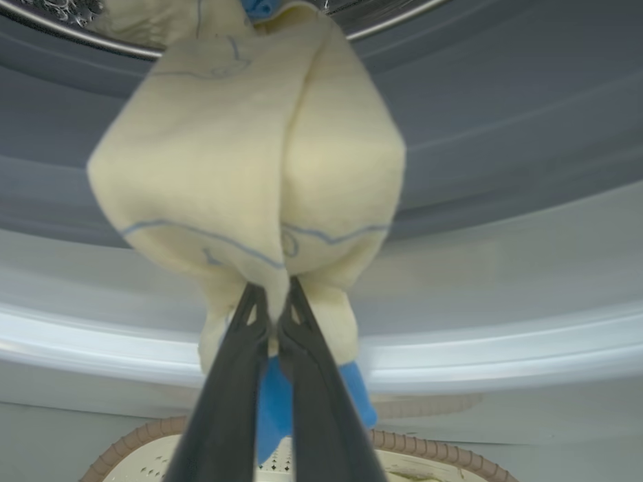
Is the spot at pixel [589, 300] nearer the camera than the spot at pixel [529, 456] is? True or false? True.
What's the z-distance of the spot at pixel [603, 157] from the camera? Looks like 85 mm.
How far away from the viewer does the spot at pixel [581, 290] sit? I'd estimate 128 mm.
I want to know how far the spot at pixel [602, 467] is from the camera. About 389 mm from the camera.
